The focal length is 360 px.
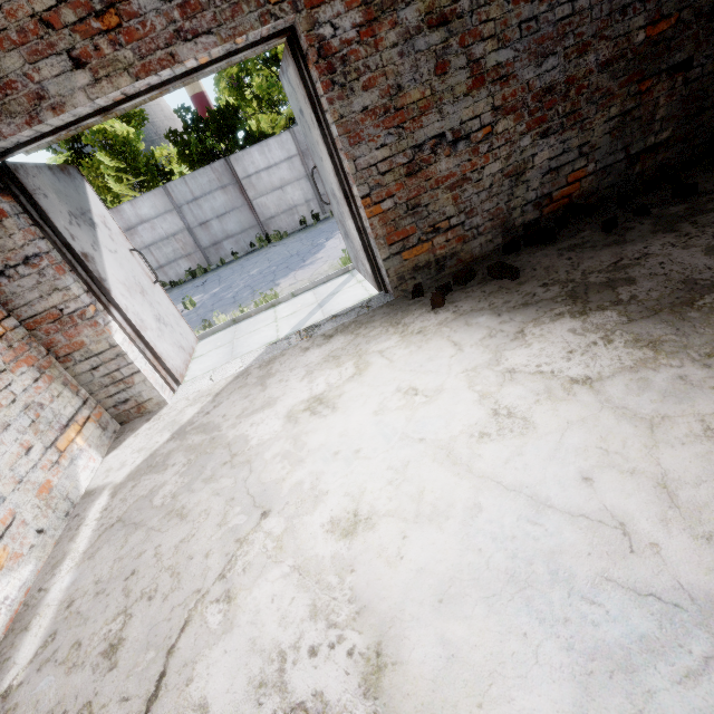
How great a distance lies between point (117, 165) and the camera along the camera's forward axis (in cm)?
1455

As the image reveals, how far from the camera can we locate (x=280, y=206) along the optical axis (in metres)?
16.2

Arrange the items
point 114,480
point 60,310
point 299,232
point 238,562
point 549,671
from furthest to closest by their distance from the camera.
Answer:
point 299,232, point 60,310, point 114,480, point 238,562, point 549,671

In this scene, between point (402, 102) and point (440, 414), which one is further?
point (402, 102)

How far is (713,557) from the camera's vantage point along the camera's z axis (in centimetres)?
110

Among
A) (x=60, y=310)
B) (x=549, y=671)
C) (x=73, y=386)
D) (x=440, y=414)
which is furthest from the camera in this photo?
(x=73, y=386)

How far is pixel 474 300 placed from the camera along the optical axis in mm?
2898

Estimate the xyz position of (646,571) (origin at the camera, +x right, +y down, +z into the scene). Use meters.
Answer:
(0.91, 0.68, 1.13)

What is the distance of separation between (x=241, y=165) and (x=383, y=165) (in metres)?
14.6

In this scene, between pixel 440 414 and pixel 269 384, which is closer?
pixel 440 414

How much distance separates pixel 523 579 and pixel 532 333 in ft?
4.96

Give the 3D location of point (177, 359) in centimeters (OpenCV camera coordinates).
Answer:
(-194, 3, 386)

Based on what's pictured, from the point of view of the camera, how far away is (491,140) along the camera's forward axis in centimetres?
305

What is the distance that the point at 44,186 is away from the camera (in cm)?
294

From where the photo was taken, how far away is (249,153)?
48.8 ft

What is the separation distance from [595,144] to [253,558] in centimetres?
426

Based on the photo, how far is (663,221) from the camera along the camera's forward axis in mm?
2828

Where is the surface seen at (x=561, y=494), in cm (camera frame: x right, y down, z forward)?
(81, 54, 141)

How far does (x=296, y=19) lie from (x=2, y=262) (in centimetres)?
274

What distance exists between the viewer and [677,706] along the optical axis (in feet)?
2.93

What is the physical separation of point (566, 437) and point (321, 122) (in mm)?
2959

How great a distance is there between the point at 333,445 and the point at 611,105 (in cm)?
380

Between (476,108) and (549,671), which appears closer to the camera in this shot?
(549,671)
